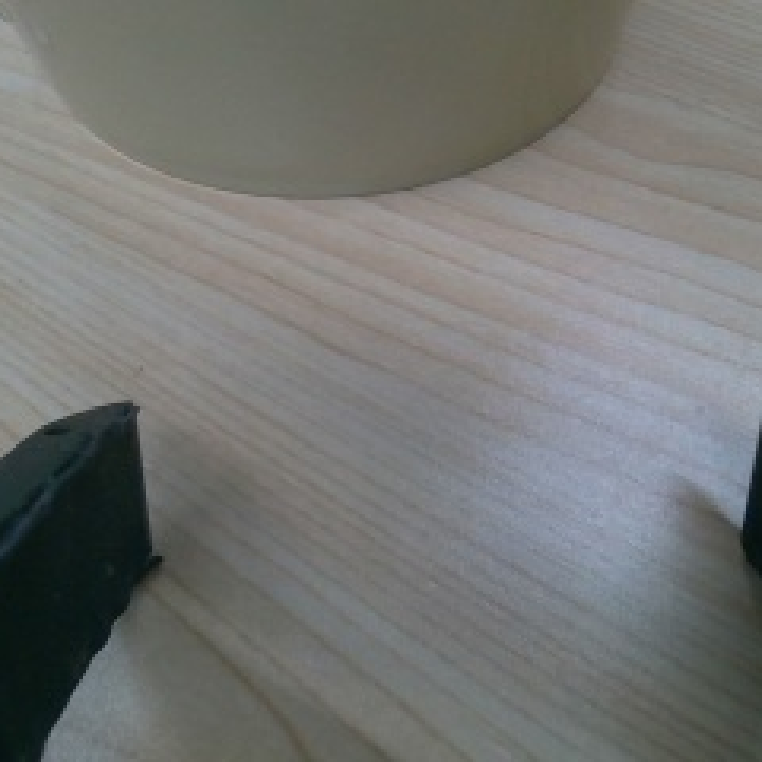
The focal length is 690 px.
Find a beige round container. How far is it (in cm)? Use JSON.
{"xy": [268, 96], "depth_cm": 11.0}
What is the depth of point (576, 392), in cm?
11.1
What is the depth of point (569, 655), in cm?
9.3
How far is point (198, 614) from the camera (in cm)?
9.5
